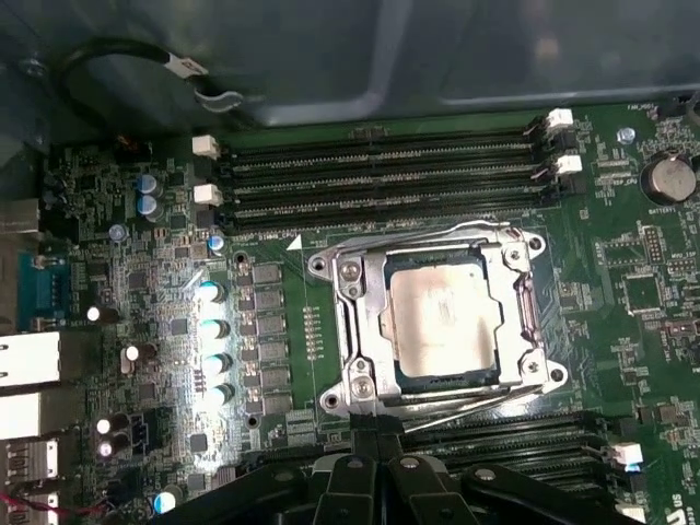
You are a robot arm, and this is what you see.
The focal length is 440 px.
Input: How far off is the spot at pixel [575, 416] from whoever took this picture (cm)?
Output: The camera is 17.8 centimeters from the spot at pixel [575, 416].
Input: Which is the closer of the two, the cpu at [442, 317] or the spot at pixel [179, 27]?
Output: The spot at pixel [179, 27], I think.
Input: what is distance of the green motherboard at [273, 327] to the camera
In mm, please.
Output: Somewhere near 173 millimeters.
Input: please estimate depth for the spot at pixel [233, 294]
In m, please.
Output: That's 0.181 meters.
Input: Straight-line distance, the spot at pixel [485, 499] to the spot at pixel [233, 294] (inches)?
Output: It comes to 4.8 inches.
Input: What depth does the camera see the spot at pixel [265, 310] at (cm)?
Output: Roughly 17.8 centimeters.
